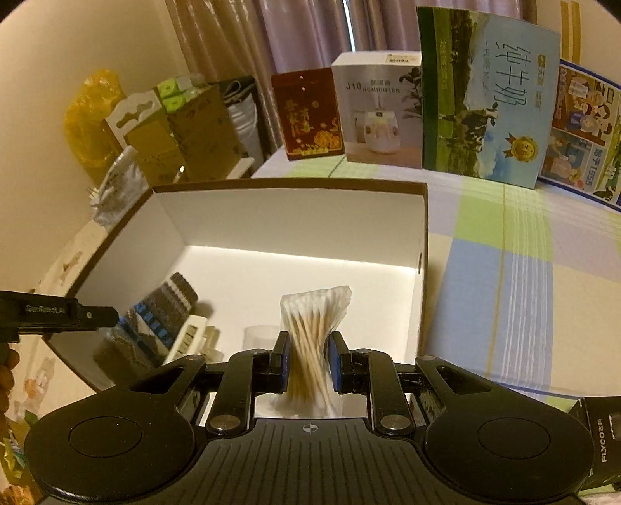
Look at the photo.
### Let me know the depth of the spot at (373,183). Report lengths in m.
0.250 metres.

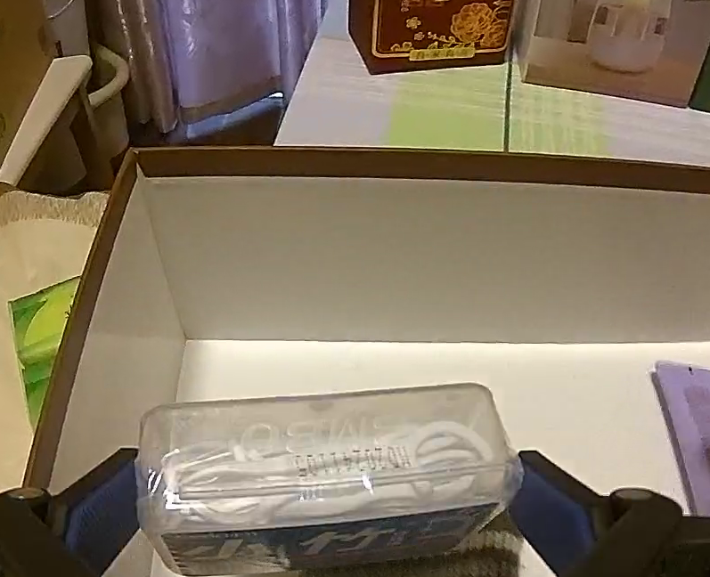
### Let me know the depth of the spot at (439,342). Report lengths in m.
0.310 metres.

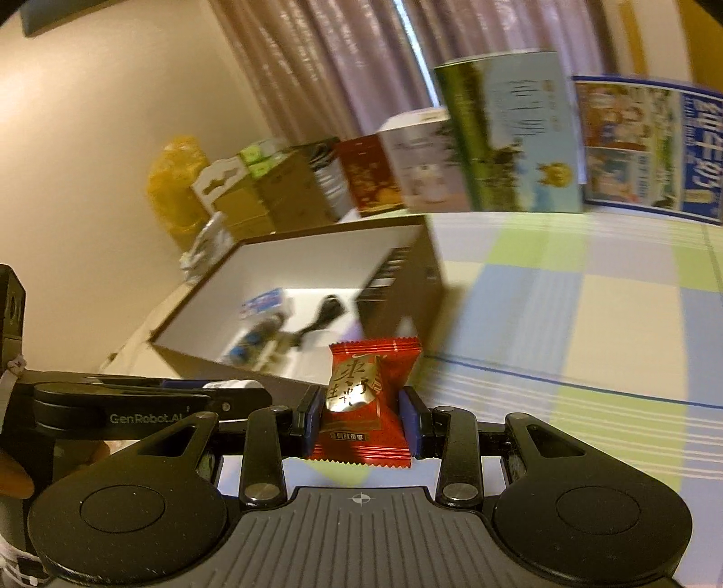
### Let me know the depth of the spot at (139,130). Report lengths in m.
1.233 metres.

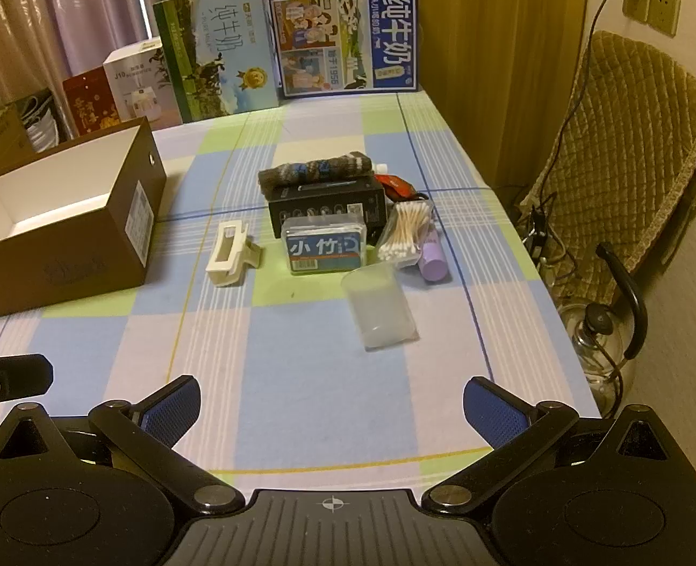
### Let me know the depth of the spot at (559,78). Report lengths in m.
0.804 metres.

